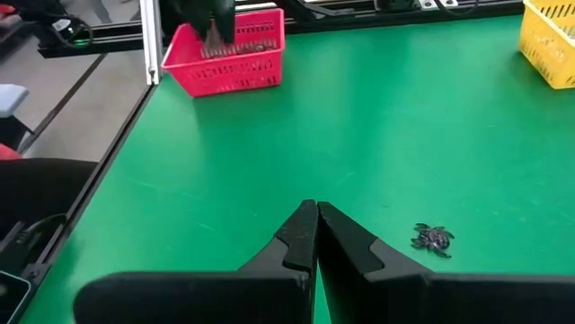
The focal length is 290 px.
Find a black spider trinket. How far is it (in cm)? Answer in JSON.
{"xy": [434, 238], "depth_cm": 23.3}
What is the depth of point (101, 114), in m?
1.78
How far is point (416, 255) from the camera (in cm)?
22.7
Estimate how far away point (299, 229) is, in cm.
7.8
